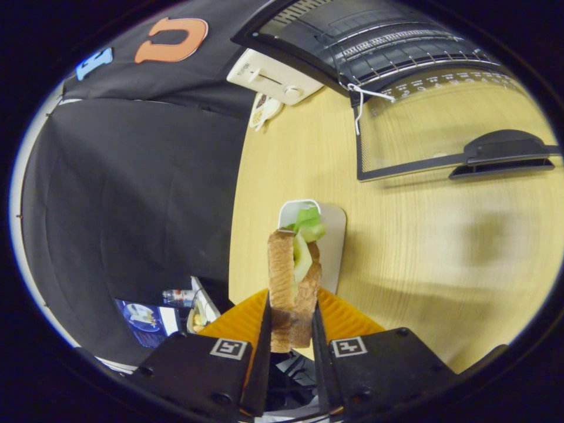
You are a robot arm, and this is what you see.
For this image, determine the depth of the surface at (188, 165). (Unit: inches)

27.9 in.

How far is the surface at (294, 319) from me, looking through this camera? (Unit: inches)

4.0 in.

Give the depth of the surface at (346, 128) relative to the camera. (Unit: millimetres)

214 mm.

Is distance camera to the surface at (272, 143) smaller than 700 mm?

Yes.

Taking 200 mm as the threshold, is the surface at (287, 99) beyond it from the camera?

Yes.

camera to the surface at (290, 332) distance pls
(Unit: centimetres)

9.9 cm.

